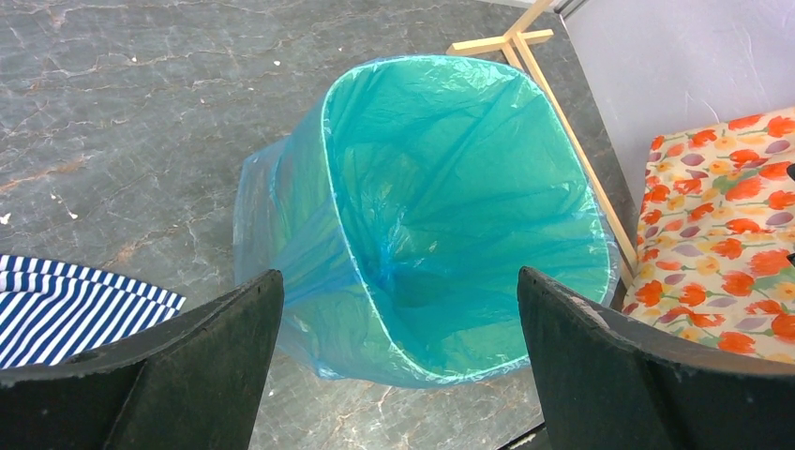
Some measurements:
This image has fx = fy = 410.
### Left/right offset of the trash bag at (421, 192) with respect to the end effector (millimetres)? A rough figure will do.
right by 23

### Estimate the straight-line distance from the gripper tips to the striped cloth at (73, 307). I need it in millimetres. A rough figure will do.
363

